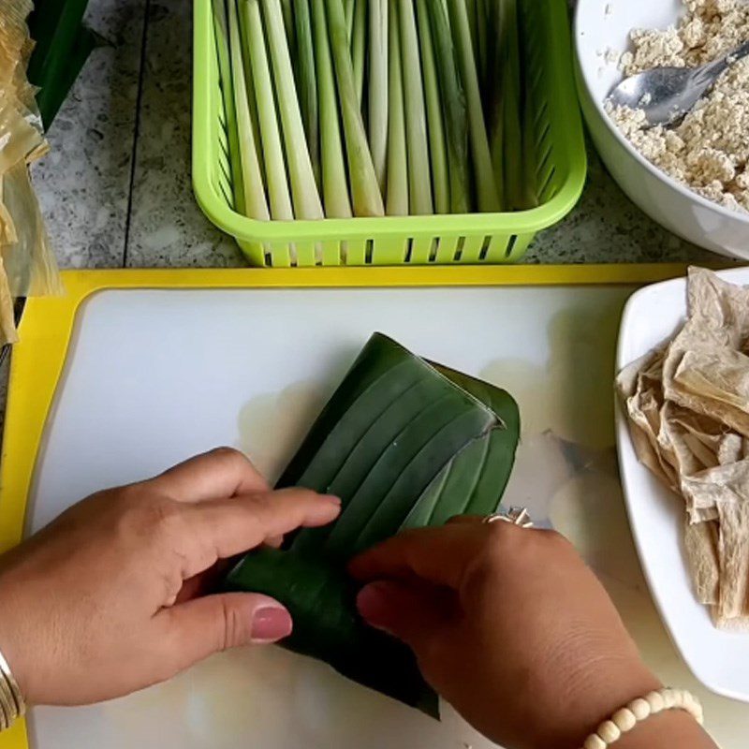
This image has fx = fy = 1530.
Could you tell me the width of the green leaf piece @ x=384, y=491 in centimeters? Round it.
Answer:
About 10 cm.
